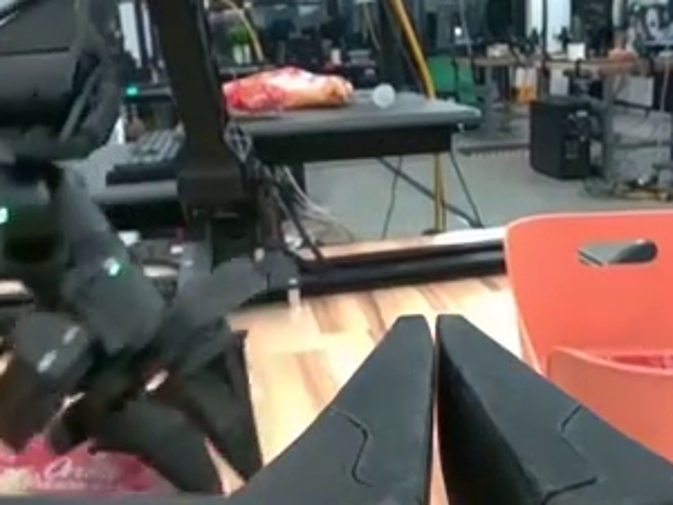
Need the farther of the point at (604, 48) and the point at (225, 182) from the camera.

the point at (604, 48)

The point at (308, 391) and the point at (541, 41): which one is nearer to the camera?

the point at (308, 391)

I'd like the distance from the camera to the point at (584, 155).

roughly 453 centimetres

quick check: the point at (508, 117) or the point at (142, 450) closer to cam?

the point at (142, 450)

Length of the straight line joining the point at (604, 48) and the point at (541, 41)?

roughly 41 centimetres

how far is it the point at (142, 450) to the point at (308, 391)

roughly 18 centimetres

